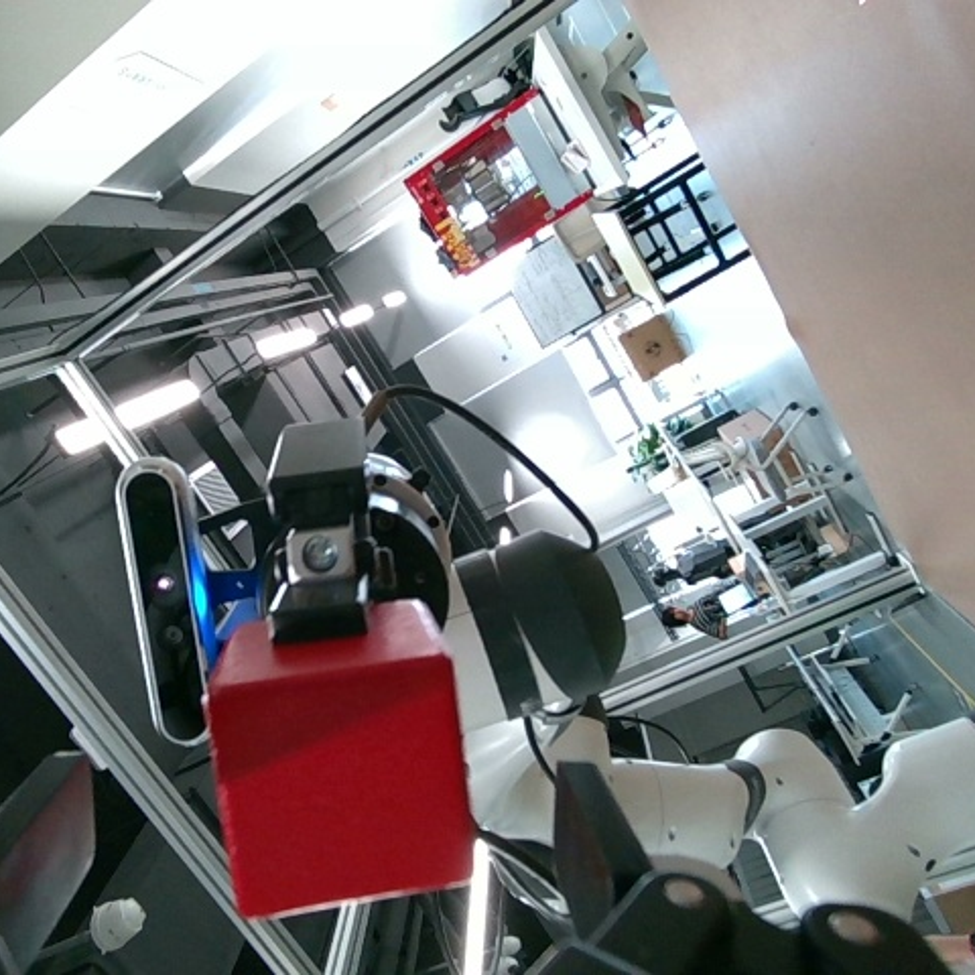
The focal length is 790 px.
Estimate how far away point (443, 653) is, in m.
0.14
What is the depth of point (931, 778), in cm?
77.2
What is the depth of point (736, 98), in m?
1.01
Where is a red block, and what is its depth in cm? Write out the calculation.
Pixel: (334, 732)
Edge pixels: (321, 641), (360, 898)
Span in the image = sqrt((360 - 321)**2 + (898 - 641)**2) = 260 px
Real span ~ 4.5 cm
Distance from the camera = focal length * real span / span in the image = 790 * 4.5 / 260 = 13.7 cm
